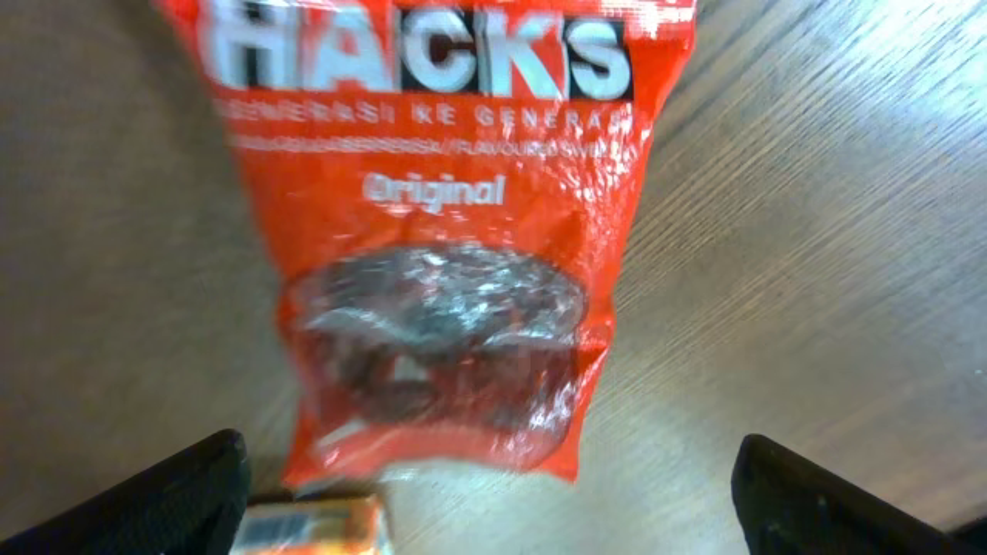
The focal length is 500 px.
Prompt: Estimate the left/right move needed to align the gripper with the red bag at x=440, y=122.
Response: left: 0.4 inches

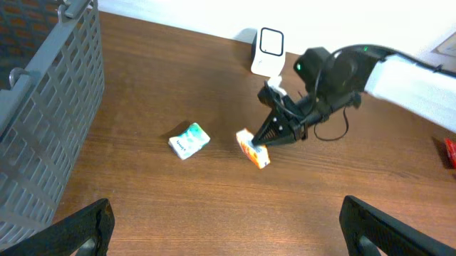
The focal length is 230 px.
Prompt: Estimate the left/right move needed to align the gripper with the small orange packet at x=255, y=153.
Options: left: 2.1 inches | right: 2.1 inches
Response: right: 2.1 inches

